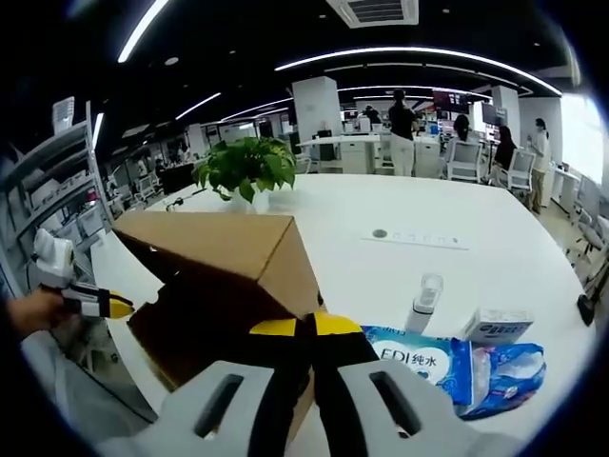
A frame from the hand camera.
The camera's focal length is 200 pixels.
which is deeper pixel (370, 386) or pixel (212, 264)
Pixel (212, 264)
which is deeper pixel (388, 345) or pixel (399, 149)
Pixel (399, 149)
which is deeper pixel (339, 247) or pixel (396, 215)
Pixel (396, 215)
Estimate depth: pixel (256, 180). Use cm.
60.2 centimeters
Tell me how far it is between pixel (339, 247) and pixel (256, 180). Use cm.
32.7 centimeters
